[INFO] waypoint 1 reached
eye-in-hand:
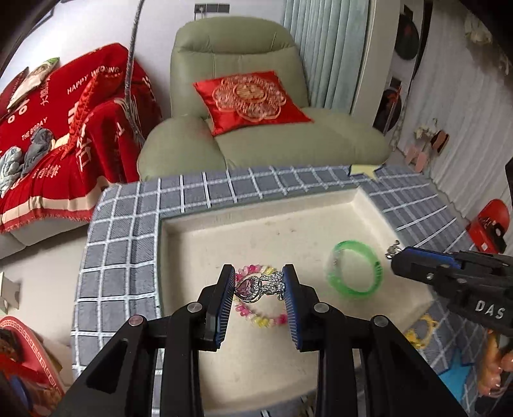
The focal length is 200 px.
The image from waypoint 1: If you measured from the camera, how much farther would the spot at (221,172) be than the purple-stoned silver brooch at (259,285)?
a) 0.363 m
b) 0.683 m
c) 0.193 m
c
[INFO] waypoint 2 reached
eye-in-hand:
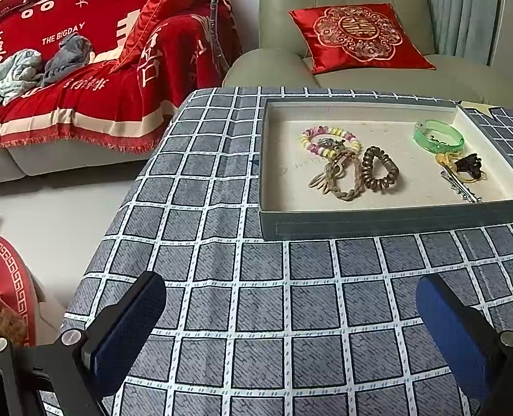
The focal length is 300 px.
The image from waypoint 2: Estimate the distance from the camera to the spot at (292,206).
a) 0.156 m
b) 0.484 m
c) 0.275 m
c
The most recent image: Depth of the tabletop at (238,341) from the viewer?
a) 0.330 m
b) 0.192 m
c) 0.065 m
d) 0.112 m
b
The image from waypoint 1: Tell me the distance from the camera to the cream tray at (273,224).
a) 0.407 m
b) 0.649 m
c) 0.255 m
c
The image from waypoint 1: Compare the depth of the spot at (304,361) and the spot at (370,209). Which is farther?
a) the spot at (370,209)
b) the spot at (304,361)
a
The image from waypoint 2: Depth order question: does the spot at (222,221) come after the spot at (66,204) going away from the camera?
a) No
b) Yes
a
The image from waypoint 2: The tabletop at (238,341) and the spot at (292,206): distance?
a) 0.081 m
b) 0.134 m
b
